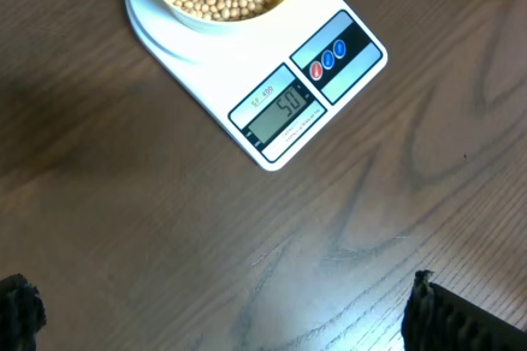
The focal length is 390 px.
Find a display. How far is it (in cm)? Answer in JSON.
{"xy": [290, 103], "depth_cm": 32.8}
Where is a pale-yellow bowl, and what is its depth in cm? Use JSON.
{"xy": [218, 27], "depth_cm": 27.6}
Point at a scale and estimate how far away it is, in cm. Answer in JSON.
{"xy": [274, 77], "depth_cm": 32.7}
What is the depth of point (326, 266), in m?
0.330
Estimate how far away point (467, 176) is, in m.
0.347
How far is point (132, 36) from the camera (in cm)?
34.8
